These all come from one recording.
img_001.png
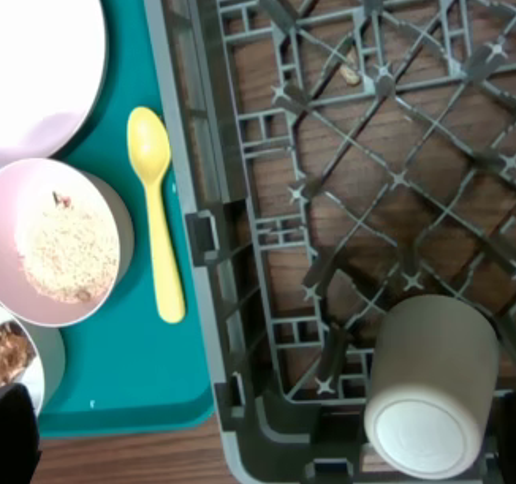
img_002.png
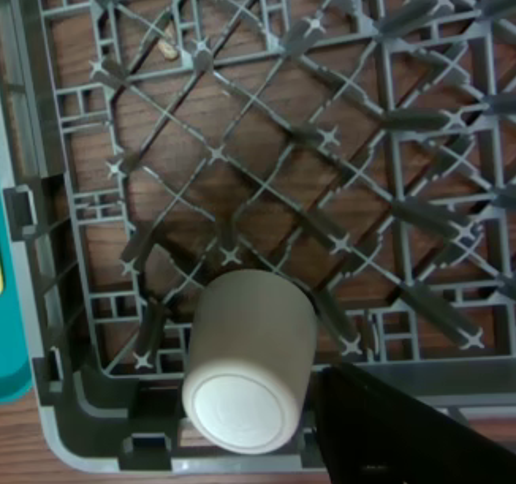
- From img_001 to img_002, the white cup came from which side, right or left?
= right
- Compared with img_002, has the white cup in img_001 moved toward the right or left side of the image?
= right
